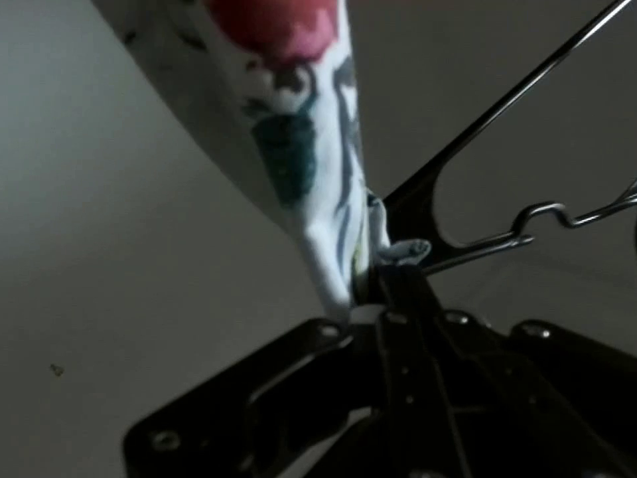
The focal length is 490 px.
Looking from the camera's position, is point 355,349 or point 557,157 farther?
point 557,157

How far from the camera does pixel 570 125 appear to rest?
52.95 inches

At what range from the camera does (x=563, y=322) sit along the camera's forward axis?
1629mm

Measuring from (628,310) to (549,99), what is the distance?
0.71 m

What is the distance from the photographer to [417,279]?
6.10 inches

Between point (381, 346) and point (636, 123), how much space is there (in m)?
1.36

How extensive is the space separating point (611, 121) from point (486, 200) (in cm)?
60.6

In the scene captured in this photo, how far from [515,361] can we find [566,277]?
6.040 ft

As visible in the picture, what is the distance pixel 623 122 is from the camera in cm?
122.0

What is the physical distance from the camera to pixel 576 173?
143.3 cm

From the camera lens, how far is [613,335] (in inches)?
59.06

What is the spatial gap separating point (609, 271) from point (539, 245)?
0.24 meters

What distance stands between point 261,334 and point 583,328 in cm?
102.9

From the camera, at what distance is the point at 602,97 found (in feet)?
4.00

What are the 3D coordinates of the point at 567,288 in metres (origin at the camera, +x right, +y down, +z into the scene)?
(0.862, 0.171, 1.705)

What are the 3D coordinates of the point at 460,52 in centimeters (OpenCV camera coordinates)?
(42.2, -55.4, 146.0)

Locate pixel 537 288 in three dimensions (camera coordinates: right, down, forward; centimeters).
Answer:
(79.0, 17.9, 177.8)

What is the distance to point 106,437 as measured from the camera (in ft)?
4.40

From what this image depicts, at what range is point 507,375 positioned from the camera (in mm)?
98
